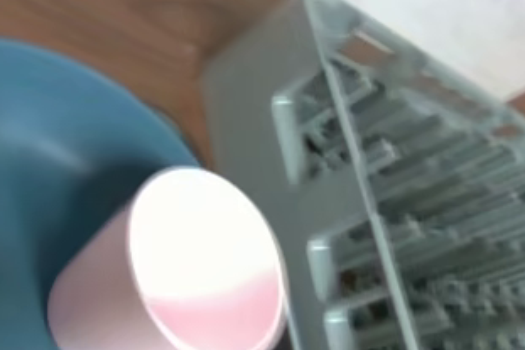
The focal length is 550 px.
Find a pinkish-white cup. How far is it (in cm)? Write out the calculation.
Pixel: (183, 266)
Opposite edges: (57, 281), (280, 261)
Span in the image = √((280 - 57)² + (281 - 261)²) = 224 px
True span ≈ 9.5 cm
Depth = focal length × true span / span in the image = 550 × 9.5 / 224 = 23.3 cm
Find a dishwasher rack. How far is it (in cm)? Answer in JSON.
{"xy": [411, 185], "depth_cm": 40.5}
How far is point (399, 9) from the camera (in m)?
0.605
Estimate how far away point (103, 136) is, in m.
0.274
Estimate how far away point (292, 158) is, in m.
0.329
